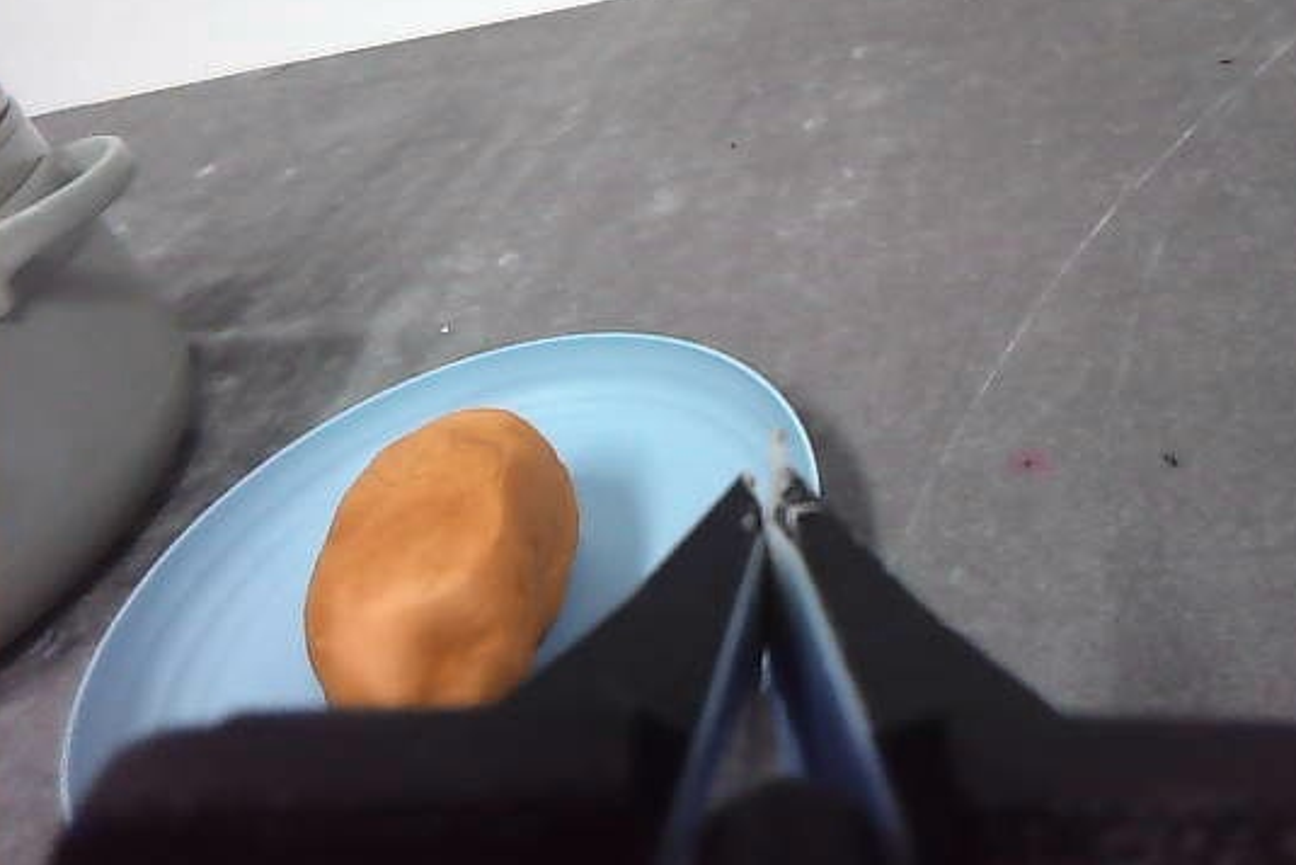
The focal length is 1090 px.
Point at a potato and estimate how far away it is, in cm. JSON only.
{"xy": [442, 556], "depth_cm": 24.9}
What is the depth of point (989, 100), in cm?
50.2
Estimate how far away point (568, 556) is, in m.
0.290
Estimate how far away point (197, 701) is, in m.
0.294
